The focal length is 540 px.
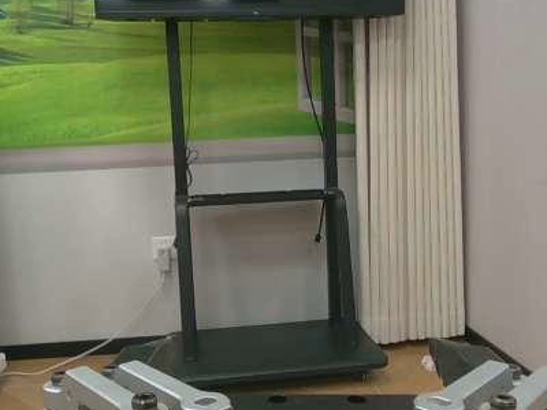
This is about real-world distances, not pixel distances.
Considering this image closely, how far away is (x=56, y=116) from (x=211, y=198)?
0.64m

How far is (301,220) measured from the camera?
2010mm

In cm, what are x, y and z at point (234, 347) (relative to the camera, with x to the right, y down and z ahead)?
(-12.9, 48.0, 178.0)

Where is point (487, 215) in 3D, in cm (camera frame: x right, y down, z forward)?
(71.5, 3.5, 177.7)

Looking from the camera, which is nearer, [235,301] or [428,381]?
[428,381]

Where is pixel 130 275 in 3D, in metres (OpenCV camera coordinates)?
(-0.527, 0.261, 1.975)

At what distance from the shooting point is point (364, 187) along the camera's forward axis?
6.157 feet

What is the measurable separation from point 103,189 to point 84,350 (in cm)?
60.9

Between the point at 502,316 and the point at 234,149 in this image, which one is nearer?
the point at 502,316

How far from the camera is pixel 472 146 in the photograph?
1.86 meters

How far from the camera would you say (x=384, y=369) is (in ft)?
5.74

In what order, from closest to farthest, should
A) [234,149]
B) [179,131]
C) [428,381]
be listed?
[428,381] < [179,131] < [234,149]

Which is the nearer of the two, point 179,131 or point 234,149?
point 179,131

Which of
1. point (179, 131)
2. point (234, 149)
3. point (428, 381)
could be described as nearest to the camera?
point (428, 381)

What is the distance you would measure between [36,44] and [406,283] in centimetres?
154.5

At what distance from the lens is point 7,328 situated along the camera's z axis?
6.420ft

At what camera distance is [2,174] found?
74.72 inches

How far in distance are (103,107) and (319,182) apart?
820mm

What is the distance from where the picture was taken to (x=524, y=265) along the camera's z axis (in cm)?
157.7

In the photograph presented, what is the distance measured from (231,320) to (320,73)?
977mm

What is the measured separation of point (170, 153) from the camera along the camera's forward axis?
76.50 inches

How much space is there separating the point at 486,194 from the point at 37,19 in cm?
163.5

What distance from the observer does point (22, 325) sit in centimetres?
196.1
